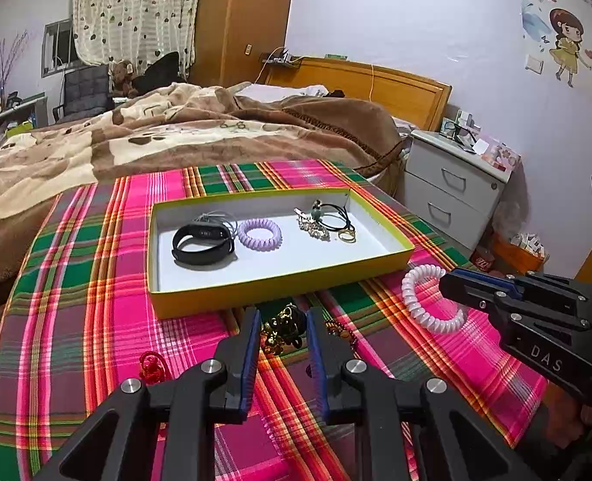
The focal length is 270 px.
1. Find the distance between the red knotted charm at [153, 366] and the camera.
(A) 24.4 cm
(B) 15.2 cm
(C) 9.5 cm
(B) 15.2 cm
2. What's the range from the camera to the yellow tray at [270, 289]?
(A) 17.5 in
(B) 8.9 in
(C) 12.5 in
(B) 8.9 in
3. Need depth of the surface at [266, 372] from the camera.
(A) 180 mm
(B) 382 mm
(A) 180 mm
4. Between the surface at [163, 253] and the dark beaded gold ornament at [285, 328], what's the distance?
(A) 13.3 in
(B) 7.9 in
(B) 7.9 in
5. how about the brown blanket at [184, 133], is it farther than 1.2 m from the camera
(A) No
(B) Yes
(A) No
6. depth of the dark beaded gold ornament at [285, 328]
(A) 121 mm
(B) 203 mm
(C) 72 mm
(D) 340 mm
(A) 121 mm
